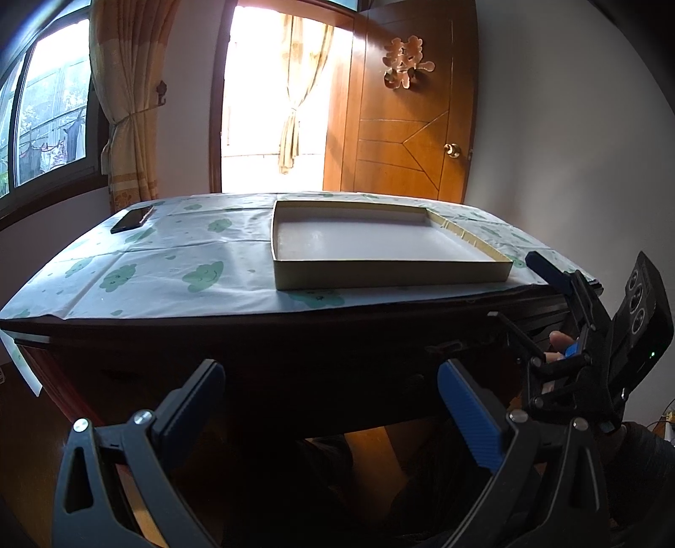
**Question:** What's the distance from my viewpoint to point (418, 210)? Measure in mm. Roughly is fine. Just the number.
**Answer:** 467

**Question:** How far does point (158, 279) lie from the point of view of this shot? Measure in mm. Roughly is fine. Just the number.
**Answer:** 220

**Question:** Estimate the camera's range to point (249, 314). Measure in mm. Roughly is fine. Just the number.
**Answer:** 189

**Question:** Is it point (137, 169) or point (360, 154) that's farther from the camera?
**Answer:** point (360, 154)

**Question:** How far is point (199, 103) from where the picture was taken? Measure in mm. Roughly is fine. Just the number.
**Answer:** 802

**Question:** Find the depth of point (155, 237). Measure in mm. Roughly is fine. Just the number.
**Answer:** 322

